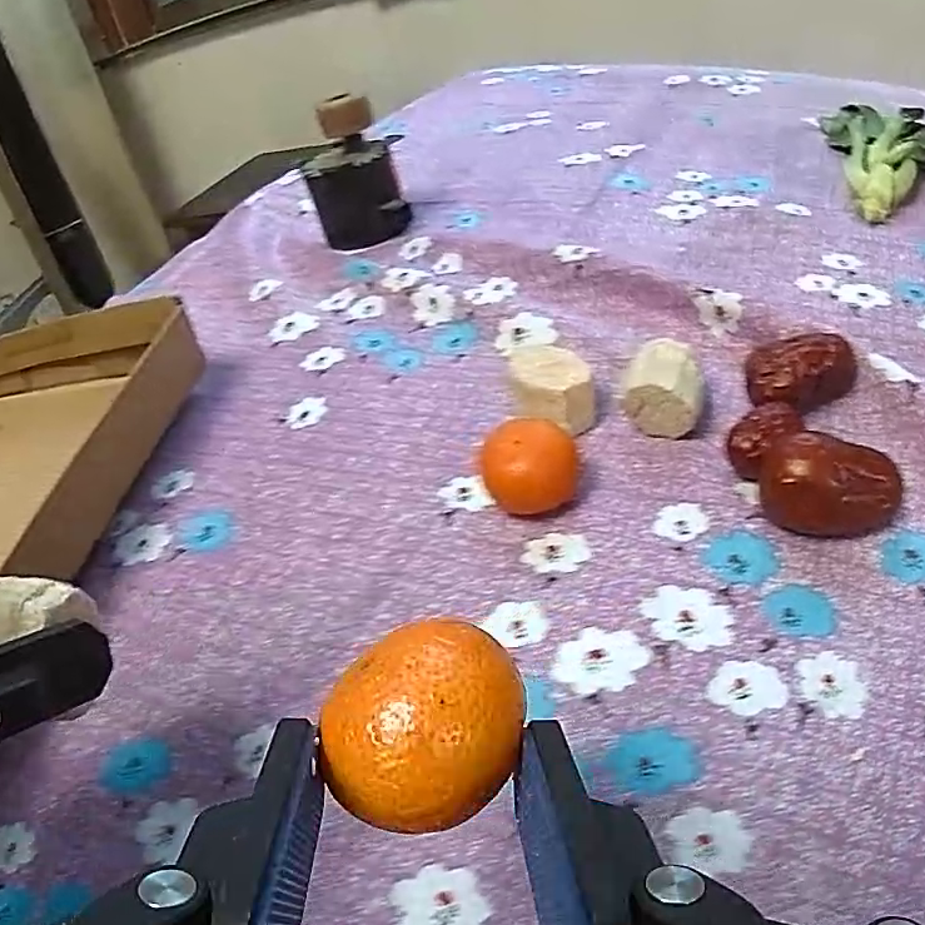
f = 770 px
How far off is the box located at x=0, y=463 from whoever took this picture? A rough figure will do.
I'd estimate 36 centimetres.
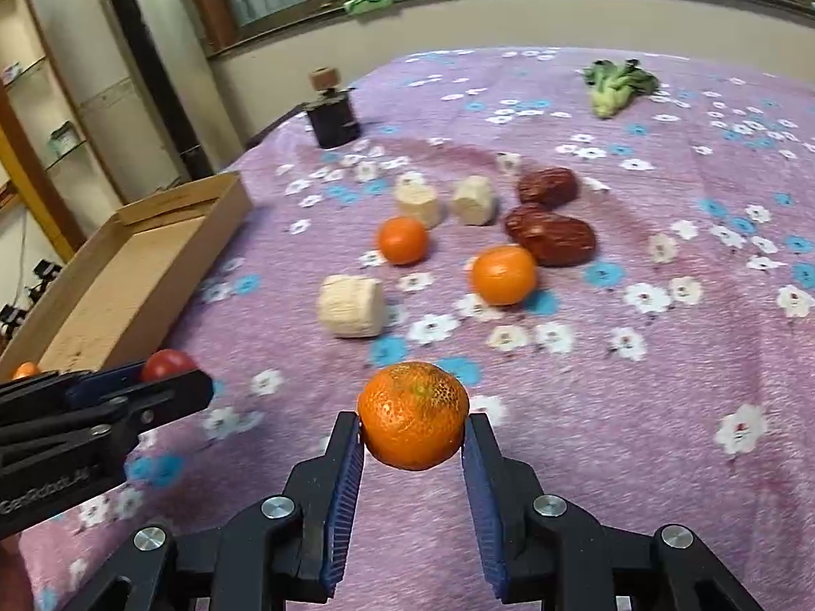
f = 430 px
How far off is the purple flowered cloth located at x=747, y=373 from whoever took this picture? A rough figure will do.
I'd estimate 16 centimetres.
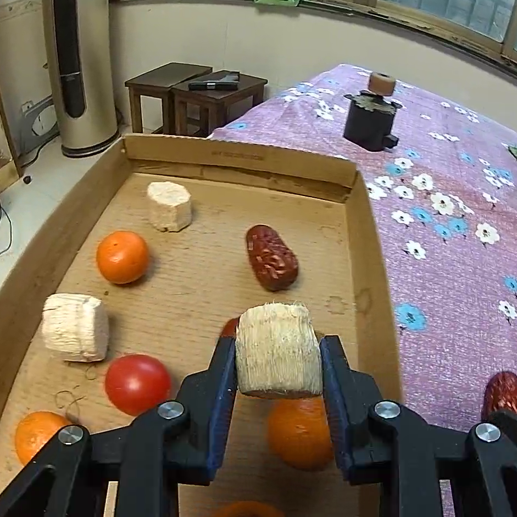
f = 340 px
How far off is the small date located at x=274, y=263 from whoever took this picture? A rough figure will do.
I'd estimate 20 centimetres.
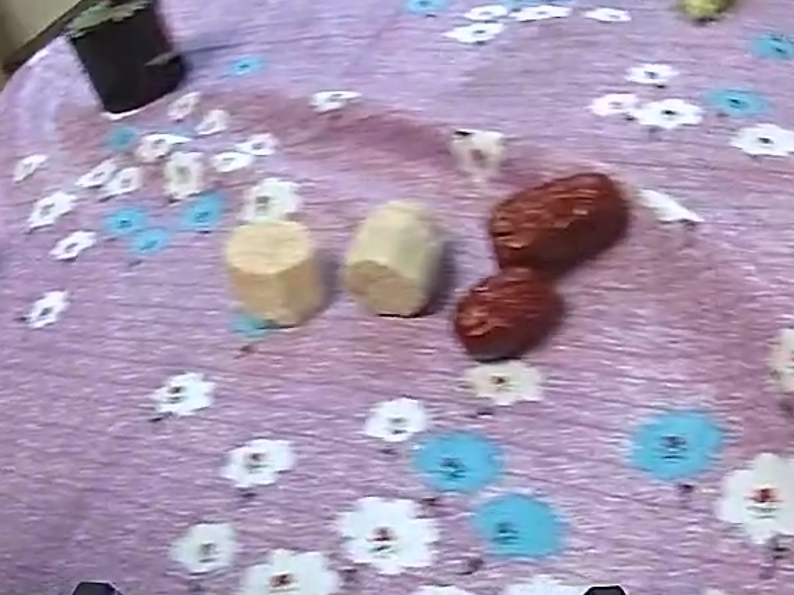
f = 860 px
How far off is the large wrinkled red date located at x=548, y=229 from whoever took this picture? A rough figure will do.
I'd estimate 24 centimetres.
